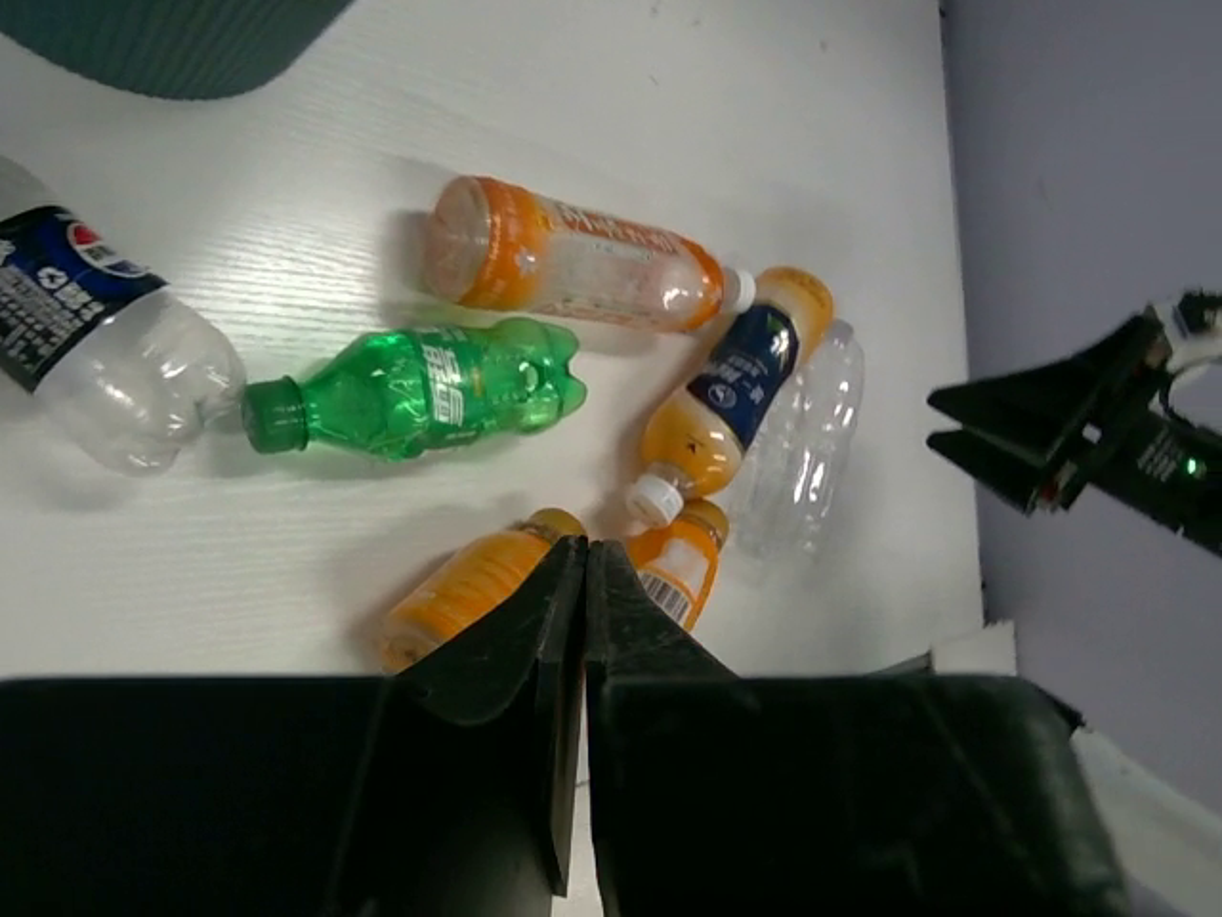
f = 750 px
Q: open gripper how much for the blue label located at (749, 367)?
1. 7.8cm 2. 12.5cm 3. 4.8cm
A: 3. 4.8cm
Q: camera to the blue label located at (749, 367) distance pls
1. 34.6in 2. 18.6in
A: 2. 18.6in
